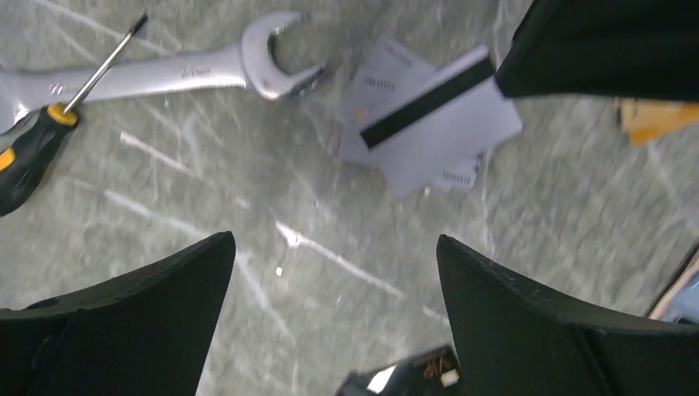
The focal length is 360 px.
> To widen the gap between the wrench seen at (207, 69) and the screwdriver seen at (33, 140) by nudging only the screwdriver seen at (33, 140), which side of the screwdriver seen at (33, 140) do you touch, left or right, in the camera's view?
right
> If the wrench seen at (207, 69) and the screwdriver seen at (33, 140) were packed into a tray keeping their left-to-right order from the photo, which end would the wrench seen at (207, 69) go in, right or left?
right
